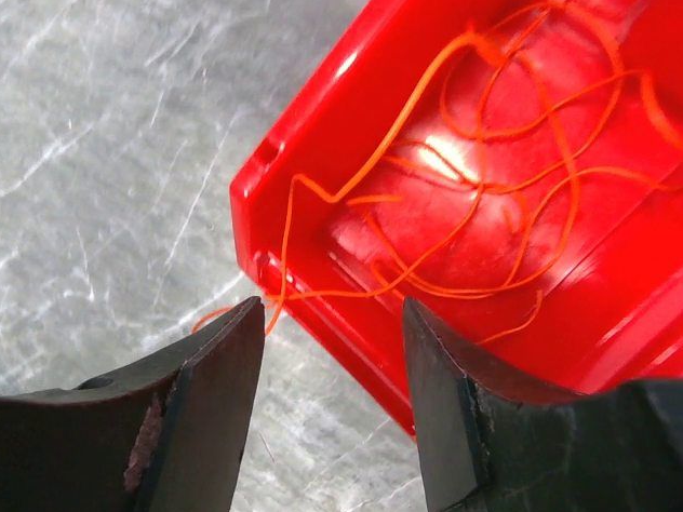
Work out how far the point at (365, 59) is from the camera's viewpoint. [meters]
0.126 meters
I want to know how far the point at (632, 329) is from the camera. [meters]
0.172 meters
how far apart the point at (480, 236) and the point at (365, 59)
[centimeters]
9.7 centimeters
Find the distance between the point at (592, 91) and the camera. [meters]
0.172 meters
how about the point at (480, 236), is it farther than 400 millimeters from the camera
no
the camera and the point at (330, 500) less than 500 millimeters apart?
yes
